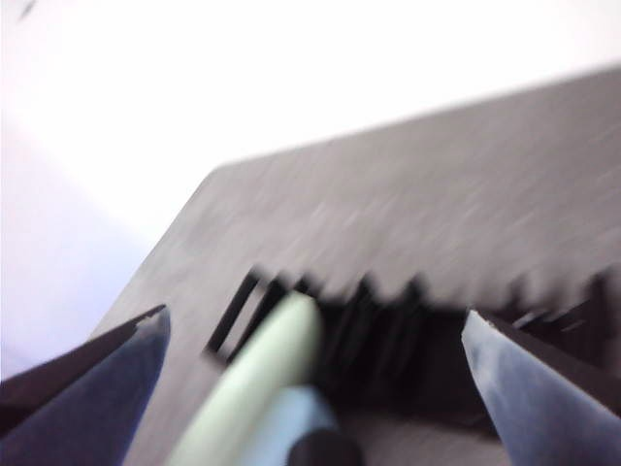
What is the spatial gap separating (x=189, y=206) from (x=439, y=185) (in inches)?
24.33

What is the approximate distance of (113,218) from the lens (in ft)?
4.944

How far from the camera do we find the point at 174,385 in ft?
2.054

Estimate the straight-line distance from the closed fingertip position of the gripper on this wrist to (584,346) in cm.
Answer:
25.9

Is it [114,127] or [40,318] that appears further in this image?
[40,318]

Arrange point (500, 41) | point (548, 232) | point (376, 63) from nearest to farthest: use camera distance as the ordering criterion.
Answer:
point (548, 232) → point (500, 41) → point (376, 63)

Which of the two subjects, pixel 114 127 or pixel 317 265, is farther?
pixel 114 127

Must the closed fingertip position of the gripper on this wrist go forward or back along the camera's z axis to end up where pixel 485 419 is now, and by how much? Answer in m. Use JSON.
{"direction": "forward", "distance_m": 0.229}

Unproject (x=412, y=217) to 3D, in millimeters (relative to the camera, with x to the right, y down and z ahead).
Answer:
(130, -19, 601)

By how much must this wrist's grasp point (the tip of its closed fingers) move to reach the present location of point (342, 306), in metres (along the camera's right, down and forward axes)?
(0.029, 0.066, 0.401)

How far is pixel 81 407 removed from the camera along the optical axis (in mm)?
88

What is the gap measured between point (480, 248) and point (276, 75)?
1.648ft

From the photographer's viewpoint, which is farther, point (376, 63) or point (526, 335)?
point (376, 63)

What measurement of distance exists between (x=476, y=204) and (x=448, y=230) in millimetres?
50

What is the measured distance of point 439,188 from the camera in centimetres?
61.0

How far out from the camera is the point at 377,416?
17.20 inches

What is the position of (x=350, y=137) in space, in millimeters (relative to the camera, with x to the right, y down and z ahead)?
(62, -180, 834)

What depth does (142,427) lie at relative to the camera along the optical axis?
0.602 metres

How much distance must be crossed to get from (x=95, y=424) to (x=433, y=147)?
649 mm

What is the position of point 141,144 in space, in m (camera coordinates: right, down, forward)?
(-0.449, -0.222, 1.115)

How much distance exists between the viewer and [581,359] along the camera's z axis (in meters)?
0.302

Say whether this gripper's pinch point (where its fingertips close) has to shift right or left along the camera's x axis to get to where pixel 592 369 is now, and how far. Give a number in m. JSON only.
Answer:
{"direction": "right", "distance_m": 0.058}

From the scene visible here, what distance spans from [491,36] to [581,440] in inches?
25.28

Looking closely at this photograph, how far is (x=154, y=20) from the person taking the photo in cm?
80.8

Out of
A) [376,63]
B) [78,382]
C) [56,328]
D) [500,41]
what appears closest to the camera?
[78,382]

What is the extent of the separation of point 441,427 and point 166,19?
790 millimetres

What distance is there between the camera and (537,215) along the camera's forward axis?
496 mm
